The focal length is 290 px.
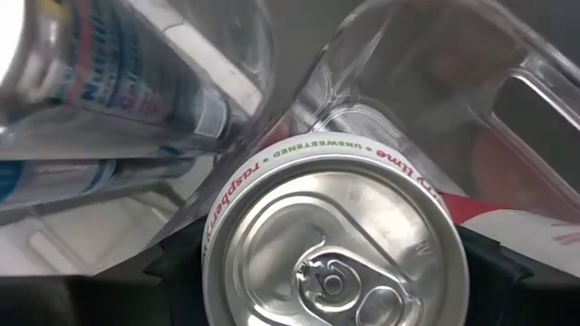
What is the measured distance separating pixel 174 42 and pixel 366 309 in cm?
19.1

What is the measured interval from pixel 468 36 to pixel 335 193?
17.7 cm

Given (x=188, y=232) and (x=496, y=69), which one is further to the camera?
(x=496, y=69)

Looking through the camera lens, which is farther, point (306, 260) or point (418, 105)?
point (418, 105)

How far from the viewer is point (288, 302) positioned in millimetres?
64

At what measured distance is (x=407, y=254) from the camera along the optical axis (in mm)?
63

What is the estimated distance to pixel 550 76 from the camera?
0.583 feet

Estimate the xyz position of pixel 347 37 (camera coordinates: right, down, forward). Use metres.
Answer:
(0.036, -0.081, 0.186)

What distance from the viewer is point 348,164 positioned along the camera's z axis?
0.205 feet

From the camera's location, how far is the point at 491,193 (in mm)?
181

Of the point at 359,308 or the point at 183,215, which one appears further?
the point at 183,215

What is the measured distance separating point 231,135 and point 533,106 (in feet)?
0.612

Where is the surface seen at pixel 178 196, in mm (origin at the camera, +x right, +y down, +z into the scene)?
(-72, 21, 190)

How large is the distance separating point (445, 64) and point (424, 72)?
0.014m

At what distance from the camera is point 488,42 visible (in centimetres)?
18.0

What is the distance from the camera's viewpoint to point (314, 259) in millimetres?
63

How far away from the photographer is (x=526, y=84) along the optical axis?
0.178m
